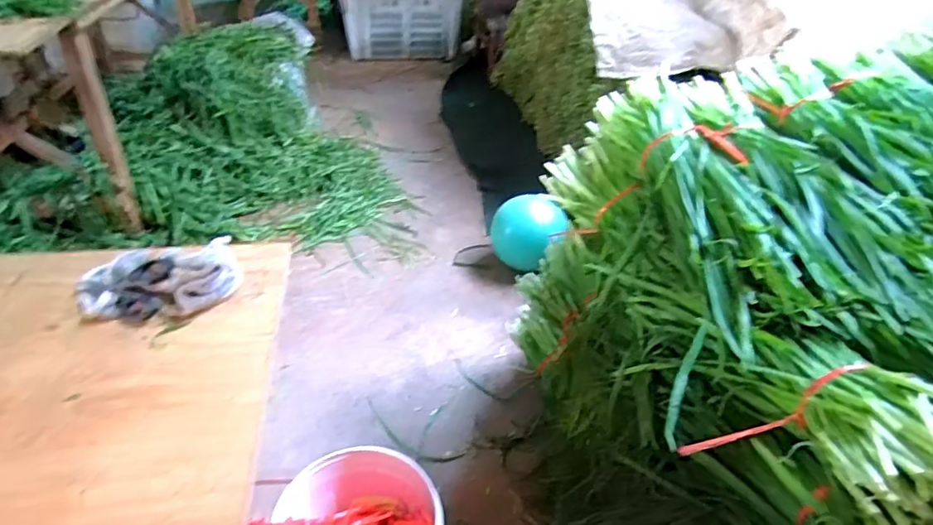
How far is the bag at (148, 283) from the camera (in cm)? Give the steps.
Opposite edges: (75, 296), (243, 270)
True size ≈ 20.1 cm
Size in pixels = √((243 − 75)² + (296 − 270)²) = 170 px
Focal length ≈ 560 px
Distance from the camera = focal length × true size ÷ size in pixels = 560 × 20.1 ÷ 170 = 66.2 cm
